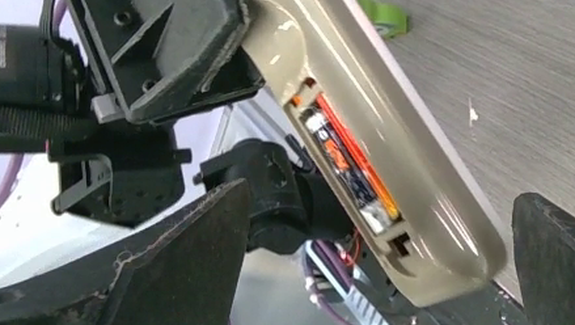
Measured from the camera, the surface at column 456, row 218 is six inches away.
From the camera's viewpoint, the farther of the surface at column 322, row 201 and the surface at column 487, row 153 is the surface at column 322, row 201.
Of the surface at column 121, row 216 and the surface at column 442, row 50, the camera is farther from the surface at column 442, row 50.
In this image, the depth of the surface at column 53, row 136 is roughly thirteen inches.
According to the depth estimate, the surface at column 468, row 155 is seventeen inches from the camera.
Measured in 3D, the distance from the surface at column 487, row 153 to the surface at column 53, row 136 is twelve inches.
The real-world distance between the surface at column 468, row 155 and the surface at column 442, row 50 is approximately four inches.
